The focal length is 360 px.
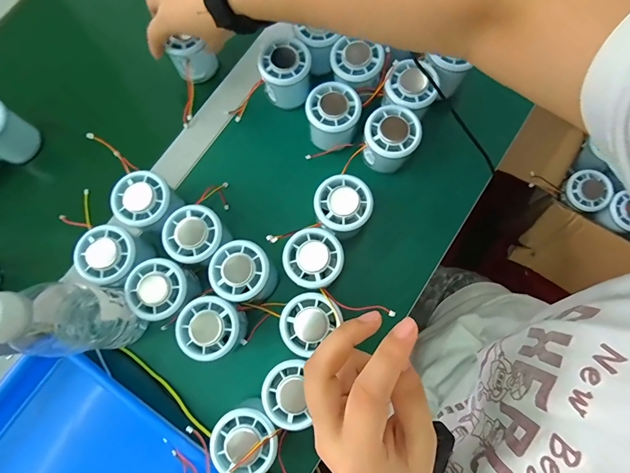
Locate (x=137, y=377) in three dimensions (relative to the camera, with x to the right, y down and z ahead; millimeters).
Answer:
(-184, 147, 375)

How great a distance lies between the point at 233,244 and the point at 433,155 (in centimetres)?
25.1

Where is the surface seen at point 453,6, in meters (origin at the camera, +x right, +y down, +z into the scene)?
(0.089, -0.147, 0.231)

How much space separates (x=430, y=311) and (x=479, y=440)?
0.254 m

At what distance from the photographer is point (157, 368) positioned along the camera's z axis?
1.254 ft

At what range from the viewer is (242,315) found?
1.246 feet

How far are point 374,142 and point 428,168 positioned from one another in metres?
0.095

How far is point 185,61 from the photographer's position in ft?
1.391

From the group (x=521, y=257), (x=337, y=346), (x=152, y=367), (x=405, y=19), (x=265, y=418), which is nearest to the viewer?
(x=337, y=346)

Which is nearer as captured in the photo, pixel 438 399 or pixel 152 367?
pixel 152 367

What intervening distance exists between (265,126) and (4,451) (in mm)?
487

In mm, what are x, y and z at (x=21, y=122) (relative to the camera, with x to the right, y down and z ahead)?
(-343, -134, 422)

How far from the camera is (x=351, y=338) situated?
20.3cm

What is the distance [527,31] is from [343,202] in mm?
193

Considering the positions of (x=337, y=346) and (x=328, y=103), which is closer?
(x=337, y=346)

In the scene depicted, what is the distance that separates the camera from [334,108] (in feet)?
1.255

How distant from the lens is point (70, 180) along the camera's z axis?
1.680ft

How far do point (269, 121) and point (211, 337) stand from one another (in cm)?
26.1

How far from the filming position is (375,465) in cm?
18.4

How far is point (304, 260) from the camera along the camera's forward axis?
345 millimetres

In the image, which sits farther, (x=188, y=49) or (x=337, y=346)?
(x=188, y=49)

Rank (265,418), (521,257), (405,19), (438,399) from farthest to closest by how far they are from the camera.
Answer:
1. (521,257)
2. (438,399)
3. (265,418)
4. (405,19)

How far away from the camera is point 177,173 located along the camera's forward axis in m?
0.408
